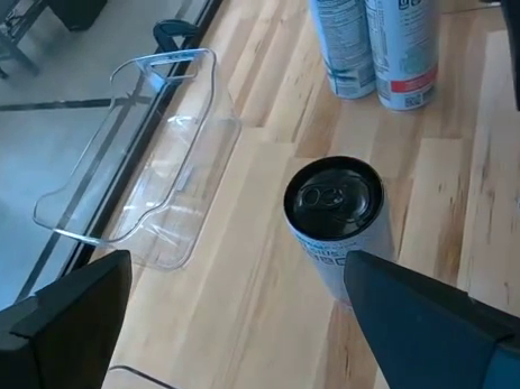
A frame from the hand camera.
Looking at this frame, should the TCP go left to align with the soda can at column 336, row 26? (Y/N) N
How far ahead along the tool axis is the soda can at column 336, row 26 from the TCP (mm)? roughly 289 mm
